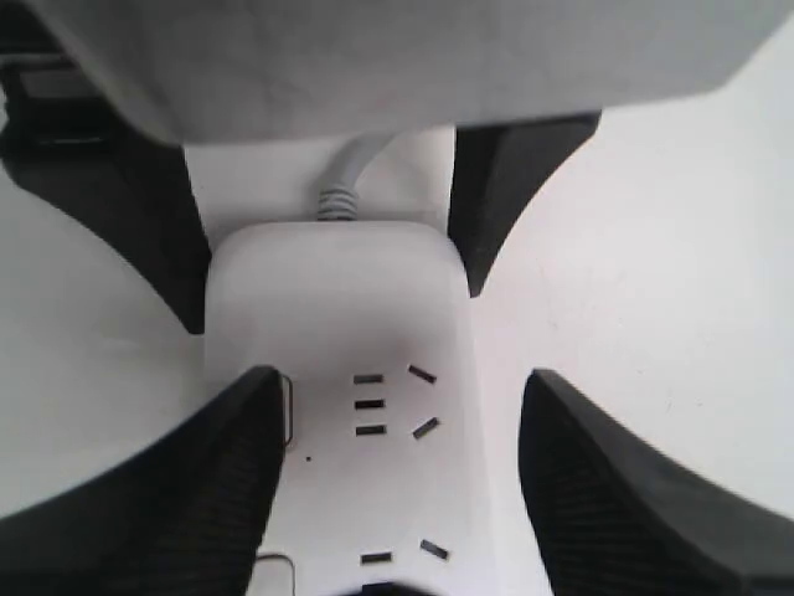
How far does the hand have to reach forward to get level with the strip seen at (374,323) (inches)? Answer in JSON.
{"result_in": 1.7}
